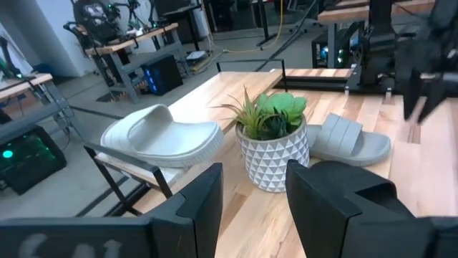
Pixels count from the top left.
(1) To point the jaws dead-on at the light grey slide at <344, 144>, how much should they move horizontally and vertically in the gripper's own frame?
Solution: 0.214 meters right, 0.126 meters down
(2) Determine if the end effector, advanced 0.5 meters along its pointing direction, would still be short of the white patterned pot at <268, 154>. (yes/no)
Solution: no
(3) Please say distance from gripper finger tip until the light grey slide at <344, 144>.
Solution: 0.411 meters
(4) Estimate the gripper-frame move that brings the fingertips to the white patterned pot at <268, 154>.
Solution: 0.052 meters right, 0.119 meters down, 0.268 meters forward
